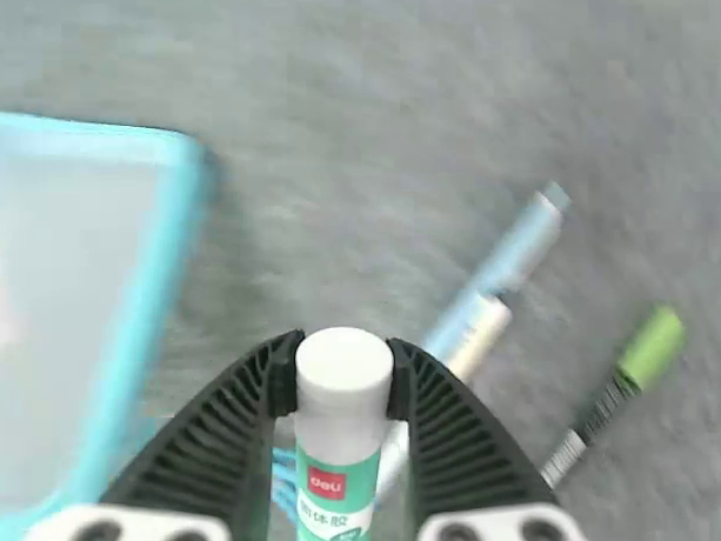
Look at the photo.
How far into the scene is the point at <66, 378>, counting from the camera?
Around 30.1 centimeters

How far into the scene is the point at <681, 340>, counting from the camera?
Around 28.3 centimeters

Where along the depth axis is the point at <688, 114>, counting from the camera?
Around 30.4 centimeters

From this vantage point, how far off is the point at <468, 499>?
Around 8.3 centimeters

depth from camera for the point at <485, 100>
Around 31.3 centimeters

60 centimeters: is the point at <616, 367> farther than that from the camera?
No

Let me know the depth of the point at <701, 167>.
Around 29.9 centimeters

